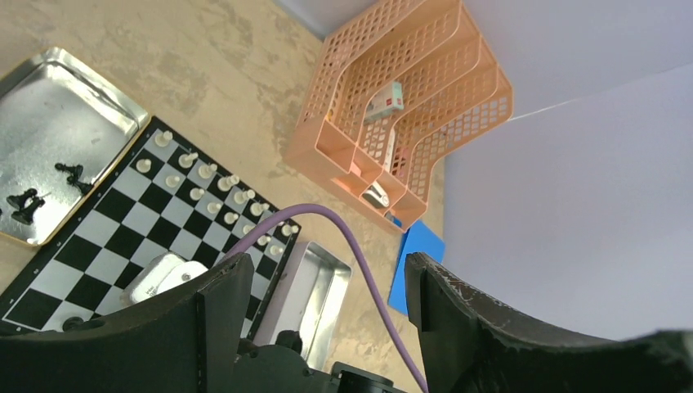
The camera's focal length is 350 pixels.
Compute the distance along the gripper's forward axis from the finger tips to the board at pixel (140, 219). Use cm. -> 19.1 cm
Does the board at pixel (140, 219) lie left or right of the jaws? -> left
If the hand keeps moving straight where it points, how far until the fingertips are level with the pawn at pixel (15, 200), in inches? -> 6.2 in
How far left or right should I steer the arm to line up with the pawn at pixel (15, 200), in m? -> 0.334 m left
